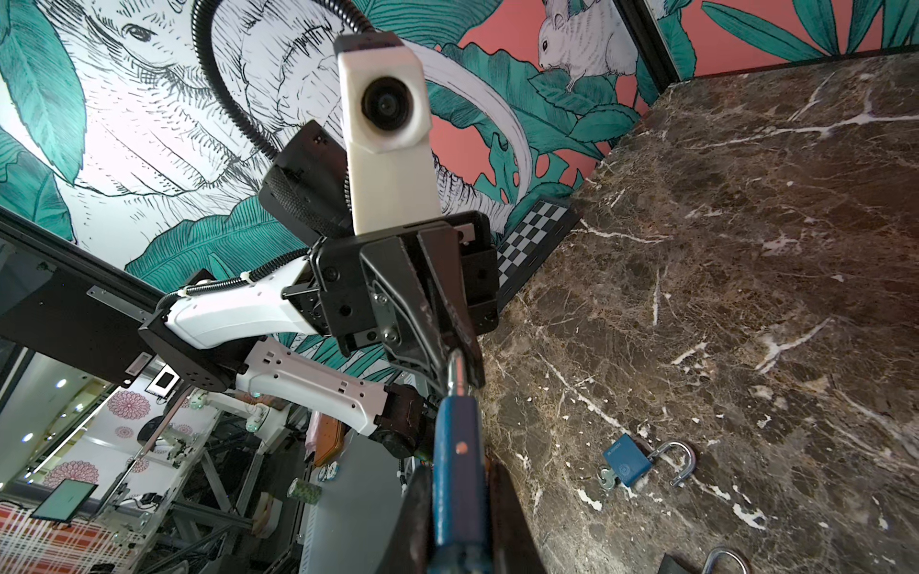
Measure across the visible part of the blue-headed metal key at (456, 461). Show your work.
Actual size ≈ 1.1 cm
Edge pixels: (433, 461), (484, 461)
Size in the image = 484 − 433 = 51 px
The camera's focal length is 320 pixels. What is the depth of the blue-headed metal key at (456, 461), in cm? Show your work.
Depth = focal length × actual size ÷ size in the image = 320 × 1.1 ÷ 51 = 6.9 cm
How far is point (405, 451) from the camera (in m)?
0.477
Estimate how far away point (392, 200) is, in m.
0.168
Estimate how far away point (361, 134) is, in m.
0.142
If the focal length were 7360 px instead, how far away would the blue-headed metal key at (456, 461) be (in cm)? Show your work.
Depth = focal length × actual size ÷ size in the image = 7360 × 1.1 ÷ 51 = 158.7 cm
